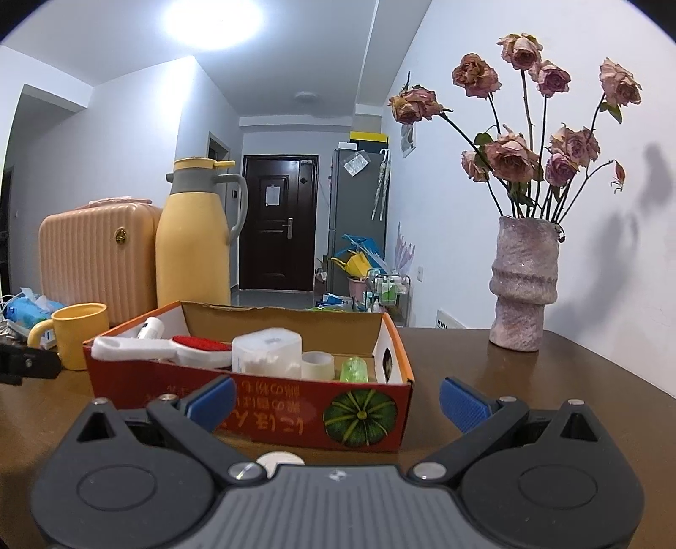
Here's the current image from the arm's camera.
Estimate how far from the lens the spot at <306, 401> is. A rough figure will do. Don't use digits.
twenty-four centimetres

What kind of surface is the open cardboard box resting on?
A brown tabletop

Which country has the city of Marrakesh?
Marrakesh is in Morocco.

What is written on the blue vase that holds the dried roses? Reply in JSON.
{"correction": "The vase holding the roses is not blue; it is a mottled pinkish-grey, and no writing is visible on it."}

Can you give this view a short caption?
Open box on a table at home

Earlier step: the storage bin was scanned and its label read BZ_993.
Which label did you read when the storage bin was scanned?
BZ_993

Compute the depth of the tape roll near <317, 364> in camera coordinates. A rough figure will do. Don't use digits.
thirty-eight centimetres

